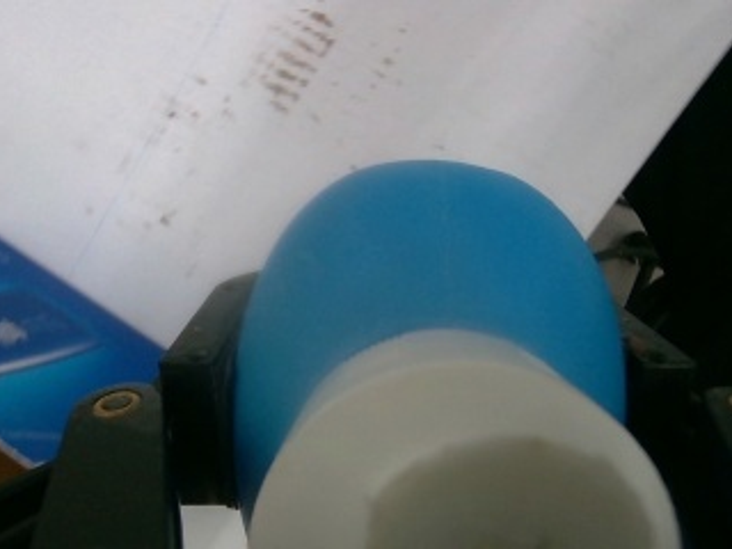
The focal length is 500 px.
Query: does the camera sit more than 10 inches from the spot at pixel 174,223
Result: yes
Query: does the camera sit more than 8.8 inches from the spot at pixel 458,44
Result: yes
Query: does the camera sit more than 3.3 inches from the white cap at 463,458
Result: no
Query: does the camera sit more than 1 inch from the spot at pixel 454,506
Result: yes
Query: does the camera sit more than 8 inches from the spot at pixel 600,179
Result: yes
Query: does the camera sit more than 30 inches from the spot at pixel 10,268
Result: no
